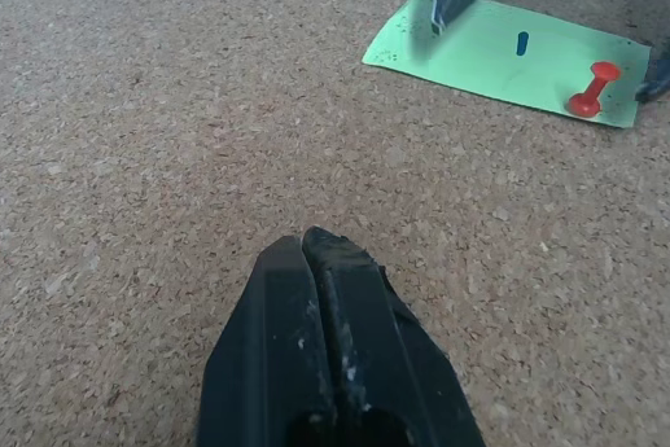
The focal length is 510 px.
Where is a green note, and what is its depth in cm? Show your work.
Pixel: (474, 58)
Edge pixels: (387, 23), (638, 86)
Span in the image = √((638 - 387)² + (86 - 23)²) = 259 px
Actual span ≈ 7.5 cm
Distance from the camera = focal length · actual span / span in the image = 510 · 7.5 / 259 = 14.8 cm
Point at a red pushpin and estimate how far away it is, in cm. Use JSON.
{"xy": [583, 104], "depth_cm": 13.1}
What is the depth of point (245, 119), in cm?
14.0
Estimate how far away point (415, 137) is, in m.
0.13
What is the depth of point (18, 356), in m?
0.10
